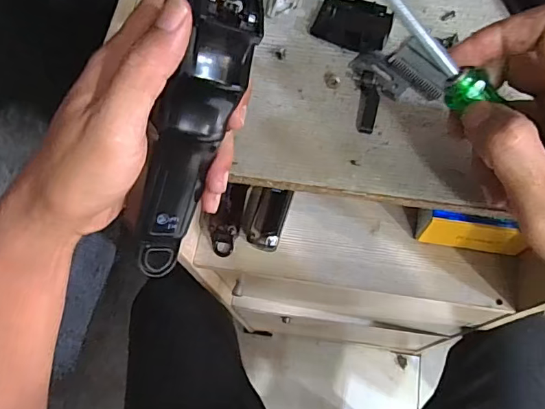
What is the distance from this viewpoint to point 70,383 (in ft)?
2.500

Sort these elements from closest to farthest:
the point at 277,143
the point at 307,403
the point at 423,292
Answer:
1. the point at 277,143
2. the point at 423,292
3. the point at 307,403

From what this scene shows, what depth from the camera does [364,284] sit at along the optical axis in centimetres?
55.8

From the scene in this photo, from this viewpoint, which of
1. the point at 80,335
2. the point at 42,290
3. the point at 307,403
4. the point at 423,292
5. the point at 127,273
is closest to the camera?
the point at 42,290

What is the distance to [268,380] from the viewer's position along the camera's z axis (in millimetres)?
1133

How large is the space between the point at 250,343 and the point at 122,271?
1.322 feet

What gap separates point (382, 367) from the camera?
1.116 m

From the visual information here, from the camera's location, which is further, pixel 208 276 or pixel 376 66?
pixel 208 276

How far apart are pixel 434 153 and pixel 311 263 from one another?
29.5 centimetres

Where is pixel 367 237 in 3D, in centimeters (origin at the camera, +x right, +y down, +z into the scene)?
(11.4, 3.9, 56.9)

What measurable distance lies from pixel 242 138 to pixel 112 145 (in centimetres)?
10.6

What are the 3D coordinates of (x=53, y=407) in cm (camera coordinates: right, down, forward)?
(-32.1, 30.0, 72.4)

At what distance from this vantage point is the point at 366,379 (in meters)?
1.111

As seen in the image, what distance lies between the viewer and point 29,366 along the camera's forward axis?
11.78 inches

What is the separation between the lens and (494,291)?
53.5 cm

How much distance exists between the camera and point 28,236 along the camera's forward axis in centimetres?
25.2

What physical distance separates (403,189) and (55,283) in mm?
216

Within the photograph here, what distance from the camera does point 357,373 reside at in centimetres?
111.7

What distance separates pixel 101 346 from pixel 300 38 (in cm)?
69.7

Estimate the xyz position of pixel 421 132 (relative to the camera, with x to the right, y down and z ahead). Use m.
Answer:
(0.096, -0.046, 0.306)

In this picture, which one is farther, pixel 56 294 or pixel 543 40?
pixel 56 294

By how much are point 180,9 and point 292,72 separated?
124 millimetres
